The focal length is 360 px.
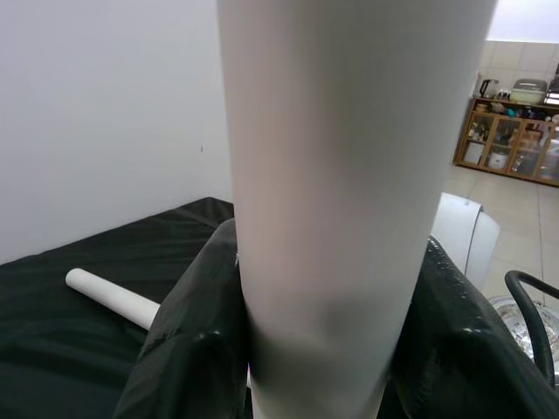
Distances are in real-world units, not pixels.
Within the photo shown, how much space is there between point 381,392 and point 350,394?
0.037 feet

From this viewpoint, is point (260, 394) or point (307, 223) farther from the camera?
point (260, 394)

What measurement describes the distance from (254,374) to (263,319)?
2.1 centimetres

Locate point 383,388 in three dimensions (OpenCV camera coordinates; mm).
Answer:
(21, 37, 72)

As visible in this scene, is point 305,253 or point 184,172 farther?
point 184,172

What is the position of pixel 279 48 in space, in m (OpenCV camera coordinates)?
(0.000, -0.021, 0.047)

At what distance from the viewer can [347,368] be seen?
0.202ft

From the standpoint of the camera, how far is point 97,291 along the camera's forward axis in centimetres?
50.2

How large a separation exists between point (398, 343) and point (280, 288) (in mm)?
27

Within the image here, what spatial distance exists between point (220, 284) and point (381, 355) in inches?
1.23

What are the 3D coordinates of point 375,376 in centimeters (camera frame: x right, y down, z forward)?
(1.7, 3.1, 6.6)

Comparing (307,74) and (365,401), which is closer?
(307,74)

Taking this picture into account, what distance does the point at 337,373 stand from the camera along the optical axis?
0.203 feet

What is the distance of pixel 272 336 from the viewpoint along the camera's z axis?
6.1 centimetres

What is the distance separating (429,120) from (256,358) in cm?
5.3

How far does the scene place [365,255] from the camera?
0.05 m

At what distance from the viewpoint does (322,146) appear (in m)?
0.05

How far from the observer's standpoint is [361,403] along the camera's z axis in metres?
0.07

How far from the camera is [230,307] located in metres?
0.06

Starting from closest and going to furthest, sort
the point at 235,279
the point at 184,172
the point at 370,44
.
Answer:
the point at 370,44 < the point at 235,279 < the point at 184,172

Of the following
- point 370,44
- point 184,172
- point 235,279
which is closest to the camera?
point 370,44

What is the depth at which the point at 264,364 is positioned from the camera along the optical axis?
0.223ft
